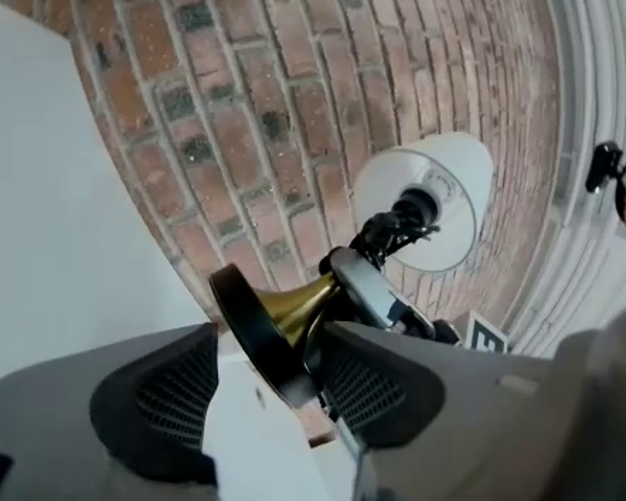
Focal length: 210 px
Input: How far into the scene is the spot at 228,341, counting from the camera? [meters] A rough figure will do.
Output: The spot at 228,341 sits about 0.36 m away.
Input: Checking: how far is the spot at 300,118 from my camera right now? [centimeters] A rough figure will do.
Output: 27 cm.
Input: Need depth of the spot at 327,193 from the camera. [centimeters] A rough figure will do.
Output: The camera is 34 cm from the spot at 327,193.
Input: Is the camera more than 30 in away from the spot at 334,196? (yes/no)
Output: no
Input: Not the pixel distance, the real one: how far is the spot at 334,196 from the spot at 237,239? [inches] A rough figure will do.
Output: About 7 in, straight-line.
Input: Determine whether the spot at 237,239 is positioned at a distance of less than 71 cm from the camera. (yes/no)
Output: yes
